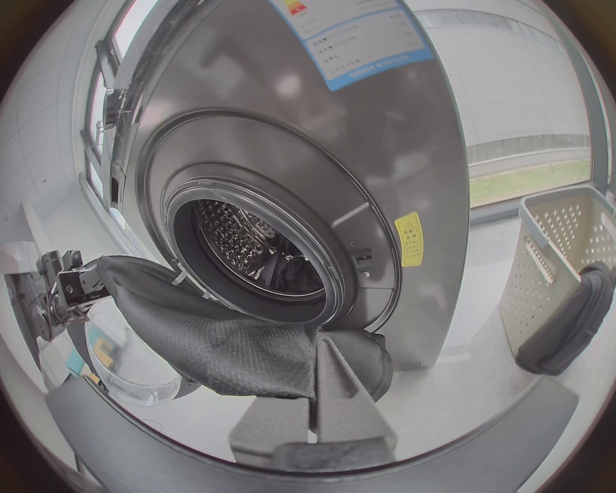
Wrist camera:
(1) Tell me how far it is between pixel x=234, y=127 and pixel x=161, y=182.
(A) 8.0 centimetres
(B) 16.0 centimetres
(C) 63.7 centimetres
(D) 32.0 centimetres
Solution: (B) 16.0 centimetres
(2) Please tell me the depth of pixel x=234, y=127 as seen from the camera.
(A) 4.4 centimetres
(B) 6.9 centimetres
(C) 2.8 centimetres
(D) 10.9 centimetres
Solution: (D) 10.9 centimetres
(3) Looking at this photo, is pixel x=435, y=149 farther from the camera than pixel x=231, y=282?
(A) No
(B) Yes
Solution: (A) No
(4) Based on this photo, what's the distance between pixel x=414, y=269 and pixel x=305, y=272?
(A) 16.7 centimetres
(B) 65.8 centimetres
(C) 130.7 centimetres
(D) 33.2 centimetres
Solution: (D) 33.2 centimetres
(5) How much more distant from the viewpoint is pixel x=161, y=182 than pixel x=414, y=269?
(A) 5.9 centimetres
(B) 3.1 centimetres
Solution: (B) 3.1 centimetres
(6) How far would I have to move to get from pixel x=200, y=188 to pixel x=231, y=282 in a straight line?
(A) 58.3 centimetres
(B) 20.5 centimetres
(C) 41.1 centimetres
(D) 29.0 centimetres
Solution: (D) 29.0 centimetres
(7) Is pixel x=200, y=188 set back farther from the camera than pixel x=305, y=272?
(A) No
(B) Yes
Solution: (A) No
